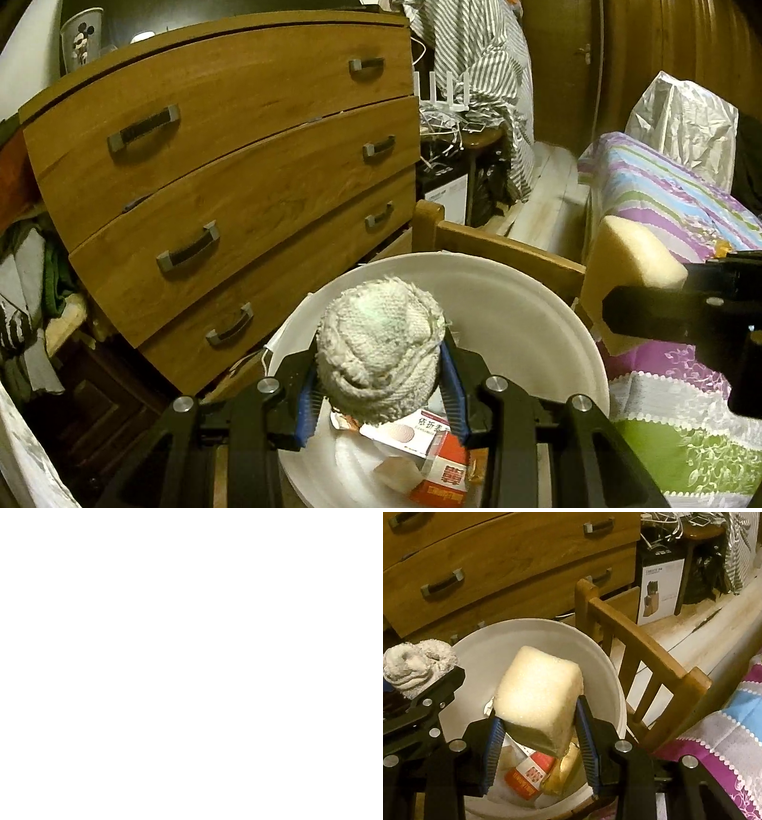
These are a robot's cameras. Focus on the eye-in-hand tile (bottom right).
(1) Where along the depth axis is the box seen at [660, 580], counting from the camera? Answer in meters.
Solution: approx. 0.808 m
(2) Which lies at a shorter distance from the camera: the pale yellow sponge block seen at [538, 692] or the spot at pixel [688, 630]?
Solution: the pale yellow sponge block seen at [538, 692]
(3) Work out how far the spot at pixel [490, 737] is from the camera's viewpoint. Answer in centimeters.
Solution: approx. 8.6 cm
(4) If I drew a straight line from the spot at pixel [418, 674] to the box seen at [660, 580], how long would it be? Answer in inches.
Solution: approx. 34.7 in
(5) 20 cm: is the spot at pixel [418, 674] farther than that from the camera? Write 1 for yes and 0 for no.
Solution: 0
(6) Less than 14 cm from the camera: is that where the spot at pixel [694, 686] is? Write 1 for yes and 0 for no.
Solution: 0
